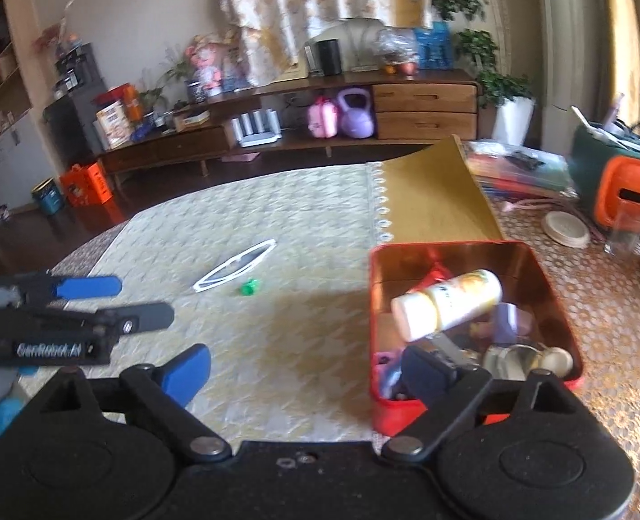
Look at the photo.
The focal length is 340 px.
The spot at 173,46 — depth (m)? Reply in plain English.
Answer: The camera is separated from the spot at 173,46 by 1.756 m.
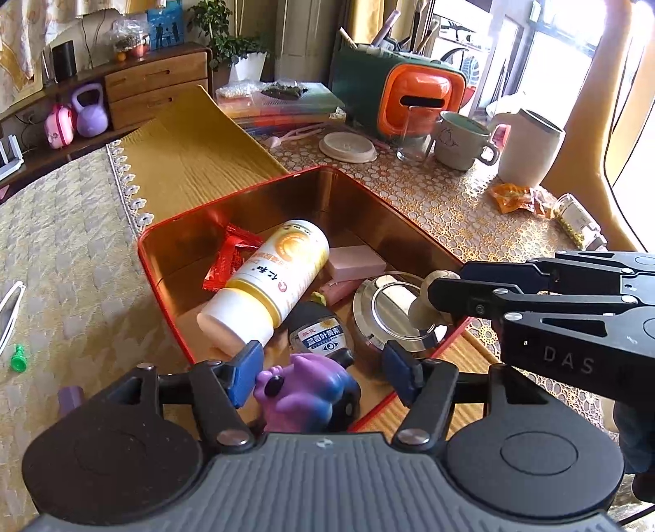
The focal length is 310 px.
The spot at 462,29 — depth (m)? Reply in plain English.
Answer: The camera is separated from the spot at 462,29 by 1.333 m.
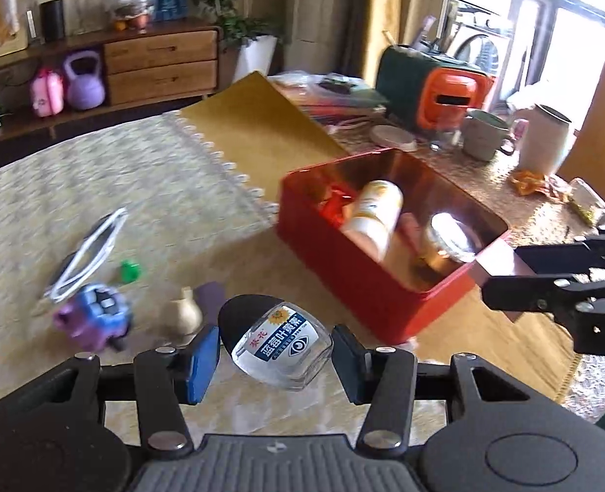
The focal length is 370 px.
The spot at 215,484 — depth (m)? Reply in plain English.
Answer: The camera is separated from the spot at 215,484 by 0.047 m.
